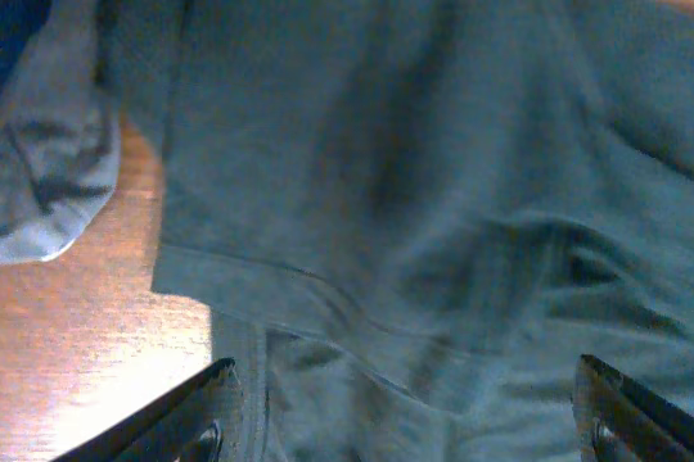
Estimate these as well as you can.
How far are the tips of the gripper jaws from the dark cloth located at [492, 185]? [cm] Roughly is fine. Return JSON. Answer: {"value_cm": 10}
